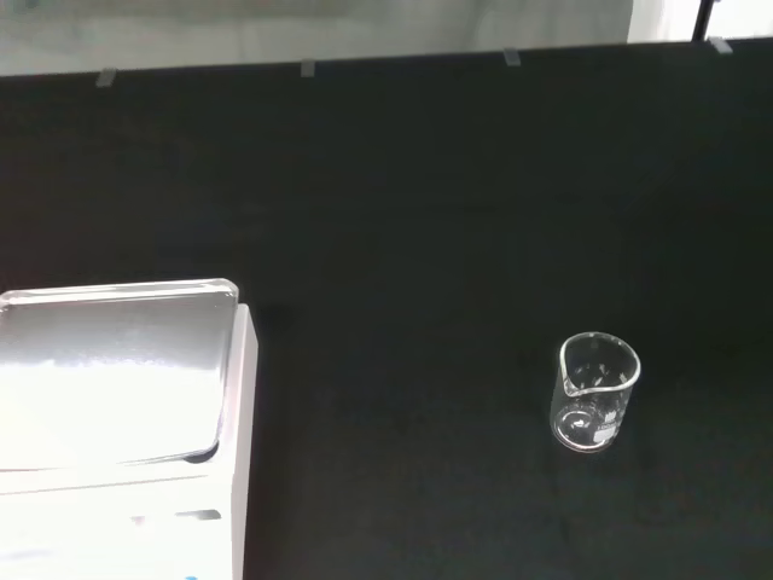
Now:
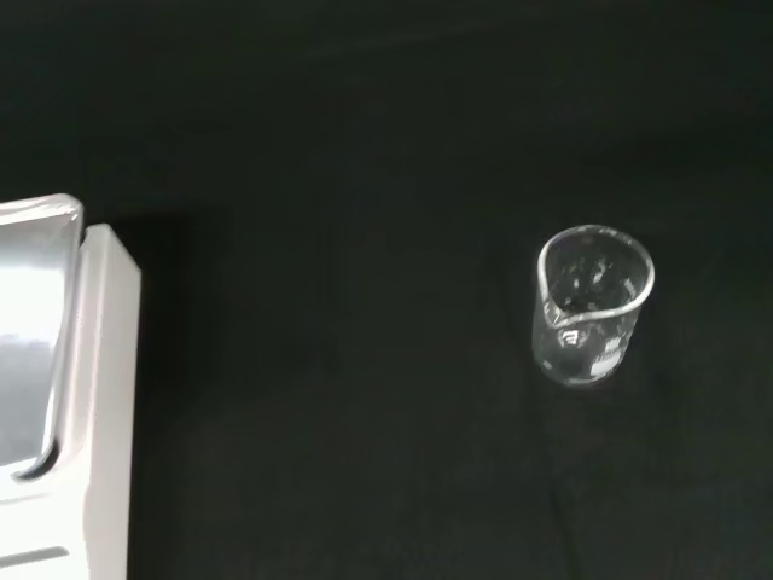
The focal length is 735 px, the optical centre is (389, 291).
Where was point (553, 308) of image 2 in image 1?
[570, 385]
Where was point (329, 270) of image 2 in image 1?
[399, 354]
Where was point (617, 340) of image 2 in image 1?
[614, 413]
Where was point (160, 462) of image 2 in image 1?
[269, 476]
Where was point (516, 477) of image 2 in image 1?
[535, 510]
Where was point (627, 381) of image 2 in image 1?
[619, 451]
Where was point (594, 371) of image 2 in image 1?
[596, 438]
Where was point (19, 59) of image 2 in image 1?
[168, 185]
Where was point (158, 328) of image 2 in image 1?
[270, 383]
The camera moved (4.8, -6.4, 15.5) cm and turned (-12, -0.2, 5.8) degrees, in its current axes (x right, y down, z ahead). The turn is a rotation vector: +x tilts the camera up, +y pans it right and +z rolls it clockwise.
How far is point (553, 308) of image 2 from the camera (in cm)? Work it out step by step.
Match in image 1: (570, 385)
Lens distortion: small
Corrected for the turn = (570, 385) rotated by (12, 0.2, -5.8) degrees = (573, 212)
Shift in y = 212 - 308 = -96 px
Pixels from centre = 212 - 291 = -79 px
Depth = (focal length · move down - pixels from centre · move ahead) / shift = (735 · (-6.4) - (-79) · 15.5) / (-96) = (-4704 - (-1224.5)) / (-96) = -3479.5 / (-96) = 36.2 cm
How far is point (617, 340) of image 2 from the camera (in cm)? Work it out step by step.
Match in image 1: (614, 413)
Lens distortion: small
Corrected for the turn = (614, 413) rotated by (12, 0.2, -5.8) degrees = (618, 235)
Shift in y = 235 - 340 = -105 px
Pixels from centre = 235 - 291 = -56 px
Depth = (focal length · move down - pixels from centre · move ahead) / shift = (735 · (-6.4) - (-56) · 15.5) / (-105) = (-4704 - (-868)) / (-105) = -3836 / (-105) = 36.5 cm
